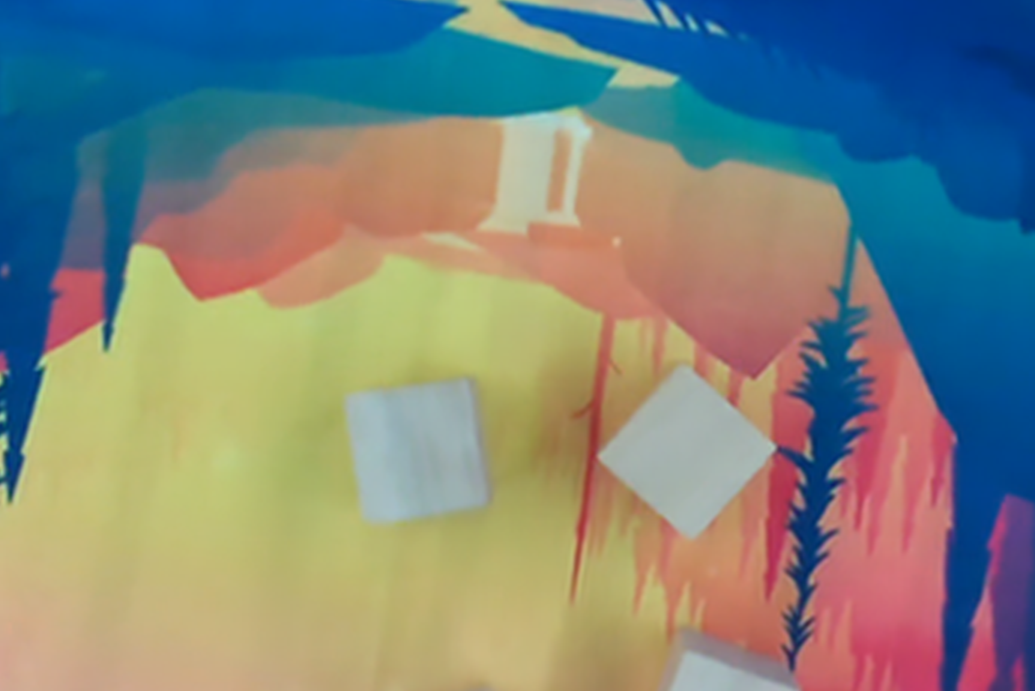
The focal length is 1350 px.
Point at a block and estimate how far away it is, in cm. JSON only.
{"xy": [686, 456], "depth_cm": 31.5}
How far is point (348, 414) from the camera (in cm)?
30.9
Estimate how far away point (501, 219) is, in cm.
33.6
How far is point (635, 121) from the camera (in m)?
0.34
